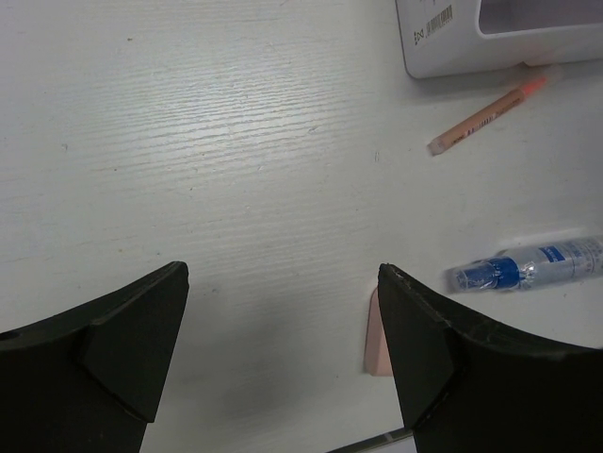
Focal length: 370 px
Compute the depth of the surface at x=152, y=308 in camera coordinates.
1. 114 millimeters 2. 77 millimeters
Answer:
1
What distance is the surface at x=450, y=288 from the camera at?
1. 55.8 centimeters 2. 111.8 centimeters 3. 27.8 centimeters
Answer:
3
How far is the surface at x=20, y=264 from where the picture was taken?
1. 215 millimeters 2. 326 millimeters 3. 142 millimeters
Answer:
1
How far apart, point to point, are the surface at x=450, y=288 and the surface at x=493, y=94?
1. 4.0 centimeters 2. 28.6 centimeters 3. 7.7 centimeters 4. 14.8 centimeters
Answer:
4
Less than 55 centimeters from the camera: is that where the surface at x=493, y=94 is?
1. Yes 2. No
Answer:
1
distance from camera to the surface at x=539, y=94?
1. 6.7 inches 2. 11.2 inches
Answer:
2
